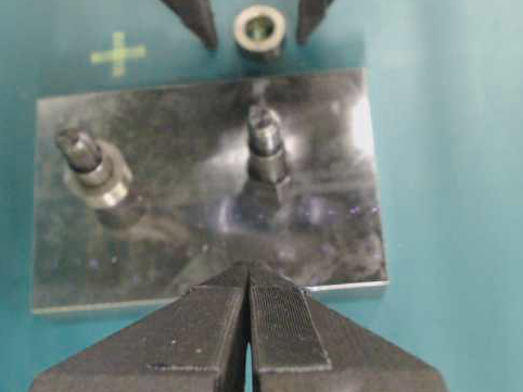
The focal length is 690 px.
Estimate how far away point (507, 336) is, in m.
0.293
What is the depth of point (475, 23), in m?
0.333
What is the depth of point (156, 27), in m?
0.345
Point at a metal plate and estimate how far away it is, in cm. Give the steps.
Location: (181, 136)
Endpoints: (35, 206), (375, 177)
Apparent size = sqrt((375 - 35)**2 + (206 - 177)**2) = 341 px
Physical size ~ 14.8 cm
Distance = focal length * physical size / apparent size = 690 * 14.8 / 341 = 29.9 cm
